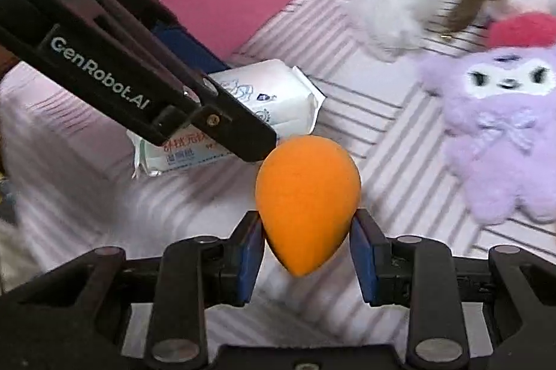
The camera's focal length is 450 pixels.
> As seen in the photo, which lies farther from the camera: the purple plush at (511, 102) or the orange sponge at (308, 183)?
The purple plush
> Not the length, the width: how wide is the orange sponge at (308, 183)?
~40 millimetres
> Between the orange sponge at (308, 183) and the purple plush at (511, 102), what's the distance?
~110 millimetres
